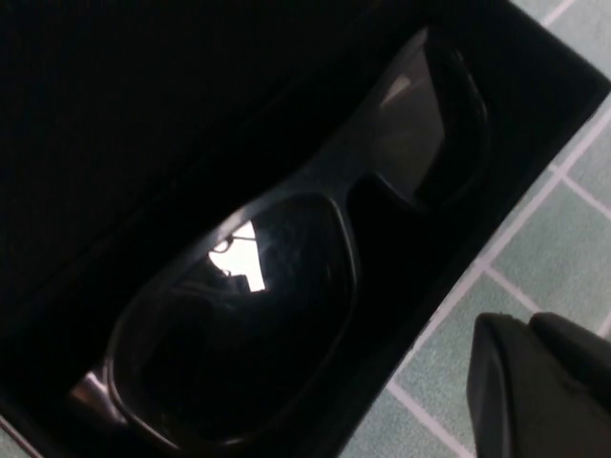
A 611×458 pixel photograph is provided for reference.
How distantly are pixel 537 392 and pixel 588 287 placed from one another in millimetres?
91

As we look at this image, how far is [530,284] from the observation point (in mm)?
155

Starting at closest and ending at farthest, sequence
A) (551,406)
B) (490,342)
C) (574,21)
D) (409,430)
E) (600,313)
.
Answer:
(551,406) < (490,342) < (409,430) < (600,313) < (574,21)

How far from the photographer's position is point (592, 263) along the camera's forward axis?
0.16m

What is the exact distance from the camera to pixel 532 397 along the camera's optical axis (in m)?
0.08

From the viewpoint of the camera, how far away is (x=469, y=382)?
118 mm

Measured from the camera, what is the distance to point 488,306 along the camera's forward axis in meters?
0.15

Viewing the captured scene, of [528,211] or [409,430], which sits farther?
[528,211]

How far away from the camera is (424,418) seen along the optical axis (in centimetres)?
13.4

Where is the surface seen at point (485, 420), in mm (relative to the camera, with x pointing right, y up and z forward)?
(33, -33, 104)

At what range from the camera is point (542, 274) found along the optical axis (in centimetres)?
15.8

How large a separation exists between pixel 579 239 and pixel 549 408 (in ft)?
0.33

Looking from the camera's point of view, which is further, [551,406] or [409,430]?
[409,430]

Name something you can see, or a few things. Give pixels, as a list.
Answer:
- glasses (287, 277)

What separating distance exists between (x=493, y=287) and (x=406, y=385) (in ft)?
0.12

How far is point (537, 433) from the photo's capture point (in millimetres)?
72

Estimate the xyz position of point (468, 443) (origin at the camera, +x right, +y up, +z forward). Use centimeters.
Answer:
(3.9, -4.8, 13.6)

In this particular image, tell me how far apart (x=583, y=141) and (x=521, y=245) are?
0.155 feet
